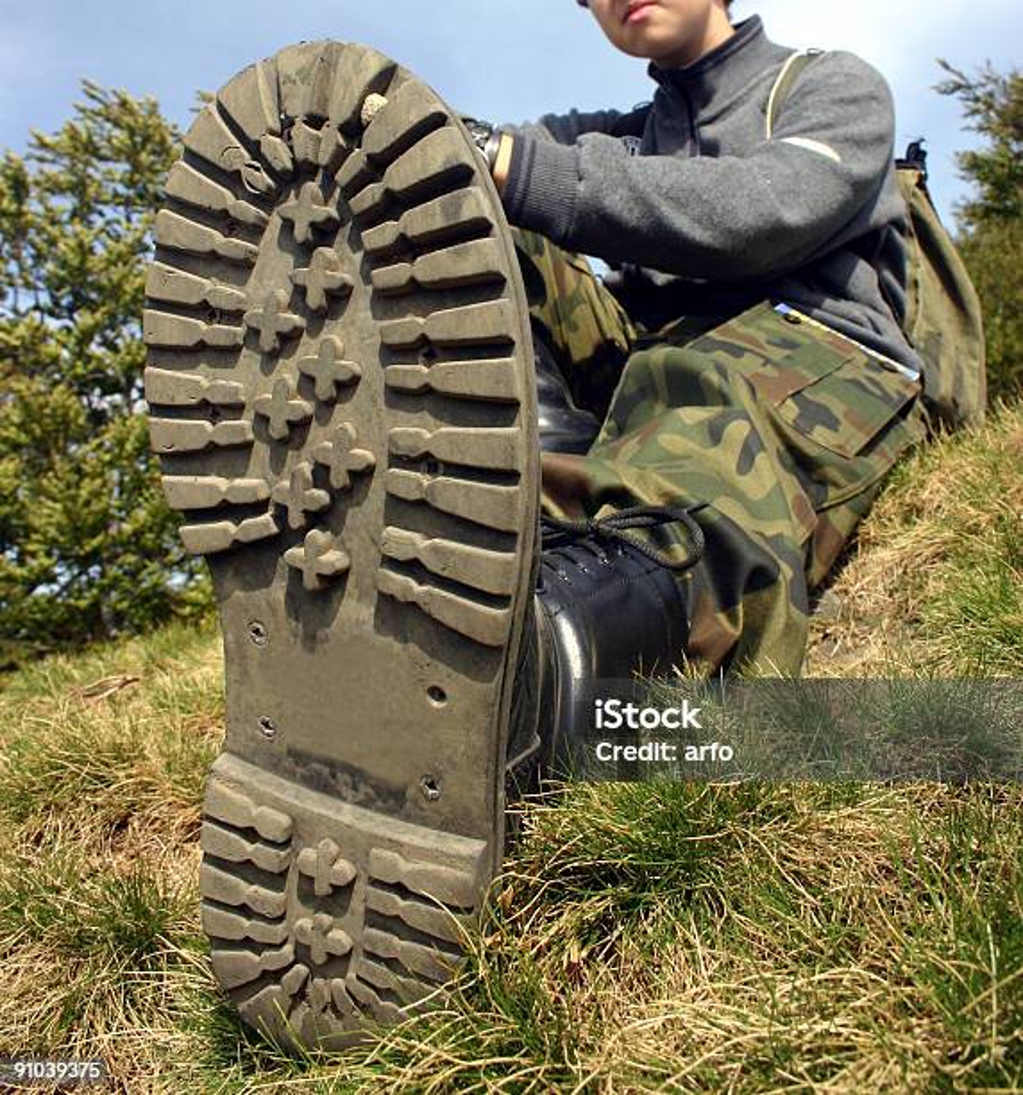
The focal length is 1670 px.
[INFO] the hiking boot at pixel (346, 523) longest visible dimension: 300 mm
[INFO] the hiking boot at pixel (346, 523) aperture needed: 107 mm
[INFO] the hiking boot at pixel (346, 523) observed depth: 509 mm
